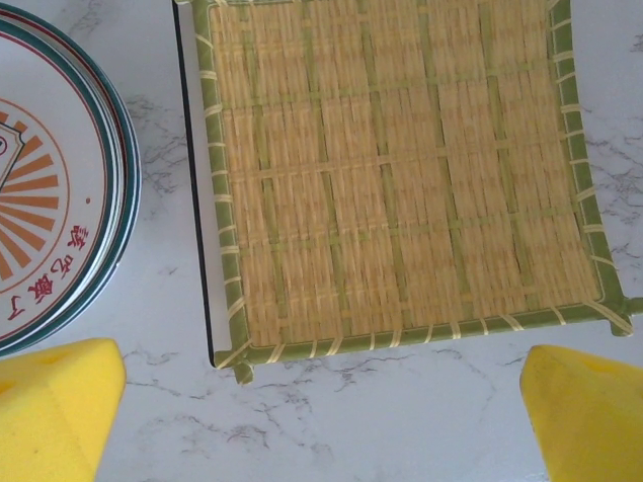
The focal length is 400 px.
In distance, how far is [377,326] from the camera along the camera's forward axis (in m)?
0.221

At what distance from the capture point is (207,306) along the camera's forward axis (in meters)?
0.222

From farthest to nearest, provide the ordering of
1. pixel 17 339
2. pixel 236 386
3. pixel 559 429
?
pixel 236 386 → pixel 17 339 → pixel 559 429

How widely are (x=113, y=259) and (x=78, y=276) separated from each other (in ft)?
0.061

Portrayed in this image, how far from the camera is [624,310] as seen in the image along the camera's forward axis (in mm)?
200

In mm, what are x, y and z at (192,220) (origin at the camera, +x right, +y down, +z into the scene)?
(-79, -13, 244)

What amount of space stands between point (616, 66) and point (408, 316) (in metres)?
0.209

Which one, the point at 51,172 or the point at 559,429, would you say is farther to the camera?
the point at 51,172

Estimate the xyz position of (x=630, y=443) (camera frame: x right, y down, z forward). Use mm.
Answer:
(50, 33, 64)

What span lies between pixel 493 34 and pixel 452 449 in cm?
24.8

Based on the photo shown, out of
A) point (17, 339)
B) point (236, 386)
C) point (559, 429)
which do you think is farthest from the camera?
point (236, 386)

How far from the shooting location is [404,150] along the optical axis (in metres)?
0.229

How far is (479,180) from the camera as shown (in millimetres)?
227

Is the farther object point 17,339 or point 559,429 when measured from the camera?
point 17,339

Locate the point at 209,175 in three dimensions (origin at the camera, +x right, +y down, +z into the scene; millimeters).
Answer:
(-65, -38, 227)

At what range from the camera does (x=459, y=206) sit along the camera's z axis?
227 mm

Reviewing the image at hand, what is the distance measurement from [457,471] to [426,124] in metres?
0.210

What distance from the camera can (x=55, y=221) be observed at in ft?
0.691

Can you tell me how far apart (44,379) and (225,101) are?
0.605 ft

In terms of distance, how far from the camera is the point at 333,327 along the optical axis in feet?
0.719

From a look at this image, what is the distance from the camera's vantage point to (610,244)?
247mm

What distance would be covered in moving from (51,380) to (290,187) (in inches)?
6.59

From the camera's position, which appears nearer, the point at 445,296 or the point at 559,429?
the point at 559,429
